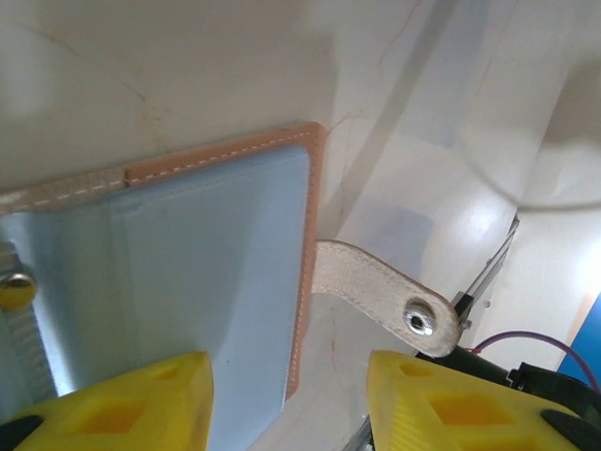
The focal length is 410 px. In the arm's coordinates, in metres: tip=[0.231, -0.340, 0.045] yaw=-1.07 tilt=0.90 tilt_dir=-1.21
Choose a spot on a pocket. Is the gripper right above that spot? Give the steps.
Pocket: pixel (190, 242)
Where the gripper would land: (225, 328)
Error right in the image: about -0.006 m
Error up in the image: about 0.031 m
Image right, in the arm's axes = (cos(yaw), sin(yaw)) = (cos(-1.07), sin(-1.07)) = (0.480, -0.877)
Image up, in the arm's axes = (-sin(yaw), cos(yaw)) = (0.877, 0.480)
Move = error right * image right + error up * image up = -0.006 * (0.480, -0.877) + 0.031 * (0.877, 0.480) = (0.024, 0.020) m
New position = tip + move = (0.231, -0.340) + (0.024, 0.020) = (0.255, -0.320) m
Length of the move = sqrt(0.024^2 + 0.020^2) = 0.031 m
Lined up (within 0.02 m)? 0.031 >= 0.02, so no
